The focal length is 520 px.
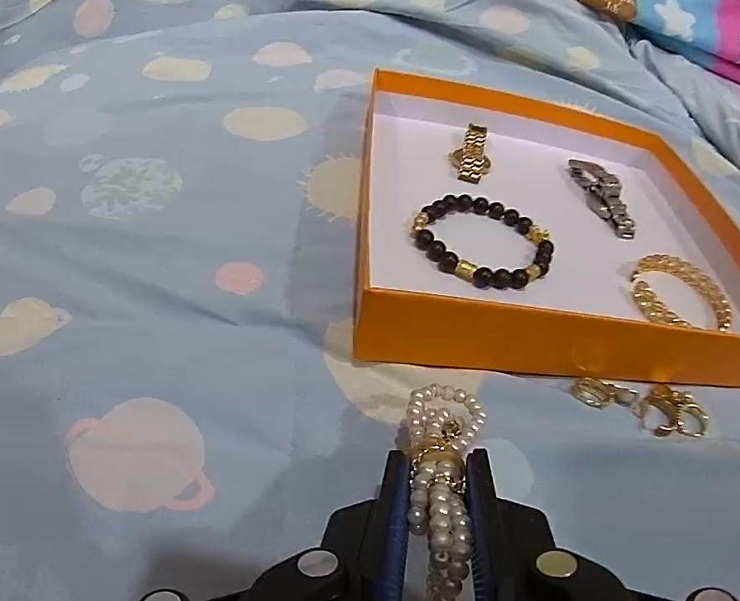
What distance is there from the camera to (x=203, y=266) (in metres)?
0.196

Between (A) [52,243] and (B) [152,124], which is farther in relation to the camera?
(B) [152,124]

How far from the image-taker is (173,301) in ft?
0.594

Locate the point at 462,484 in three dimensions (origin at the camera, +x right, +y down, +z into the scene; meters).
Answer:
(0.021, 0.042, 0.111)

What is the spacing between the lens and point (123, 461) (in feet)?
0.441

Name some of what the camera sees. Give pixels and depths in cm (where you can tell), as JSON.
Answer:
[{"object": "pearl bracelet", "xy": [442, 516]}, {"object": "silver watch", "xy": [600, 198], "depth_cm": 27.2}, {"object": "orange box", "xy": [571, 349], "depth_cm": 16.5}, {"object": "black bead bracelet", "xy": [483, 244]}, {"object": "gold bangle", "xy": [680, 294]}, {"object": "gold watch", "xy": [472, 153], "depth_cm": 28.0}]

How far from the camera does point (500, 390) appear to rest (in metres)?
0.169

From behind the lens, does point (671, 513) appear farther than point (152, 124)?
No

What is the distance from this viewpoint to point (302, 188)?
0.242 m

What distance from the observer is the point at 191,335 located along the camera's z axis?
0.171 meters

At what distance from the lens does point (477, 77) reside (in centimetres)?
39.8

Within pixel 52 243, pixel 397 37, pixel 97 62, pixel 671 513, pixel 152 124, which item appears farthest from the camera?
pixel 397 37

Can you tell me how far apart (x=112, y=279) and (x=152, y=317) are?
2.9cm

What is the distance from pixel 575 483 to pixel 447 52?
1.255ft

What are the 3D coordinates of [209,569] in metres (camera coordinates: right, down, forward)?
(-0.044, 0.069, 0.117)

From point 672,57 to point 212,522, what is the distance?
688 mm

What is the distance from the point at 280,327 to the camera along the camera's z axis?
0.179m

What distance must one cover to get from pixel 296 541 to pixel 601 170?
26.2cm
